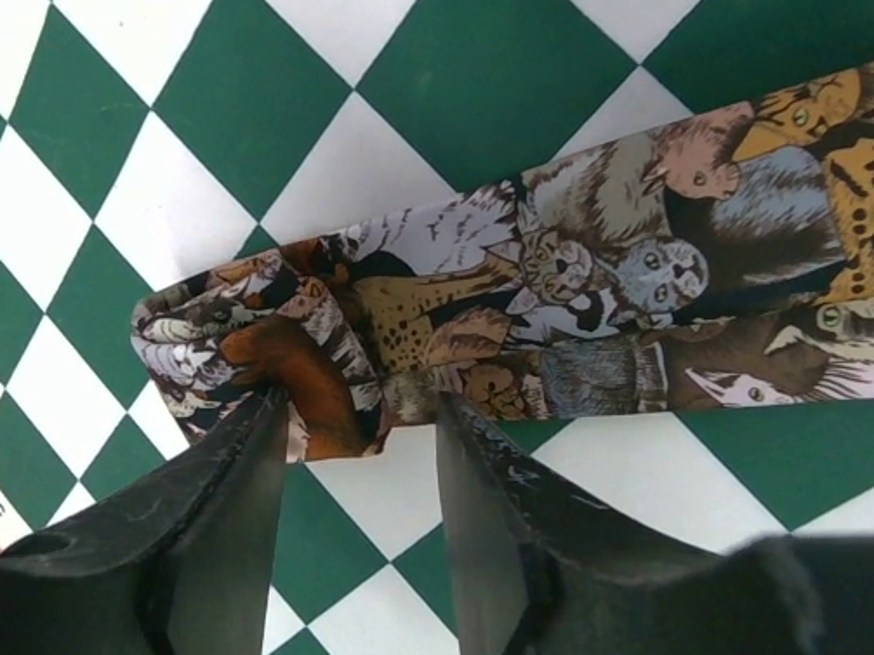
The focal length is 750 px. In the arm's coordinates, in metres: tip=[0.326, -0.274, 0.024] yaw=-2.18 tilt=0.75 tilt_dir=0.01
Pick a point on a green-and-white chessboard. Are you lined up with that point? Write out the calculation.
Green-and-white chessboard: at (197, 72)
Where the gripper would land if lowered vertically: (356, 407)
Error right in the picture: about -0.046 m
Error up in the picture: about 0.064 m
Picture right, in the arm's axes = (cos(yaw), sin(yaw)) = (cos(-2.18), sin(-2.18)) = (-0.572, -0.820)
Picture up, in the arm's axes = (-sin(yaw), cos(yaw)) = (0.820, -0.572)
Move = error right * picture right + error up * picture up = -0.046 * (-0.572, -0.820) + 0.064 * (0.820, -0.572) = (0.079, 0.001) m
New position = tip + move = (0.326, -0.274) + (0.079, 0.001) = (0.405, -0.273) m
Length of the move = sqrt(0.079^2 + 0.001^2) = 0.079 m
Lined up (within 0.02 m)? 0.079 >= 0.02, so no
